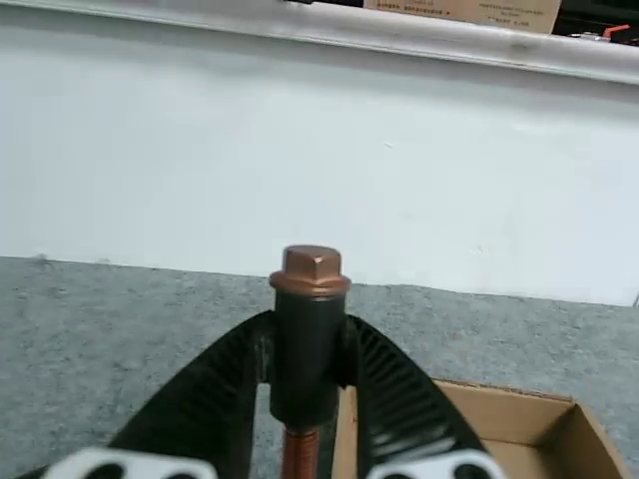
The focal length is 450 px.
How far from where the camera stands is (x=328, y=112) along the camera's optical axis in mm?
428

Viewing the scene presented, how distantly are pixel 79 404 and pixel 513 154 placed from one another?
42.8cm

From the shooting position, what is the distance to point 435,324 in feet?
1.413

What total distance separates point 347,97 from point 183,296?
0.244m

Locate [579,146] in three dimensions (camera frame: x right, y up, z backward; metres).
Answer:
(0.250, 0.095, -0.456)

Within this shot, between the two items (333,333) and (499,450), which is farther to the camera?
(499,450)

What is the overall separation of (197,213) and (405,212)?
0.702 feet

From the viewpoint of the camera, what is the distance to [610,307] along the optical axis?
50.9 centimetres

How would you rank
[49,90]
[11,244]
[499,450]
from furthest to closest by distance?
[11,244] > [49,90] > [499,450]

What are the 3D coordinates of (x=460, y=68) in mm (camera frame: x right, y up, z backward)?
(121, 160, -422)

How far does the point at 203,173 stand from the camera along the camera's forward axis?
0.441 meters

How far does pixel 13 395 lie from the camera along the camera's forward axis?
0.956 feet

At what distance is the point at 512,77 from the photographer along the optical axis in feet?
1.404

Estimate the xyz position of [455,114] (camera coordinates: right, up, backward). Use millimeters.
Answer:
(120, 122, -437)

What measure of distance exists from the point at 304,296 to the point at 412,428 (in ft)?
0.140

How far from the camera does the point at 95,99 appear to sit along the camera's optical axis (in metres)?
0.412

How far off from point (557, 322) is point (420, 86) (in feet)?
0.903

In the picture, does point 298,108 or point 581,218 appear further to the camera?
point 581,218

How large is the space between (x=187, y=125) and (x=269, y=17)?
0.124 meters

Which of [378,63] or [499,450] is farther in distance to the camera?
[378,63]

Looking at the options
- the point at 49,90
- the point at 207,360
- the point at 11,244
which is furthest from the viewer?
the point at 11,244

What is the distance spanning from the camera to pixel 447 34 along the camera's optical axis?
395 mm

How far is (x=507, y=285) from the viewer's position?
1.670 feet
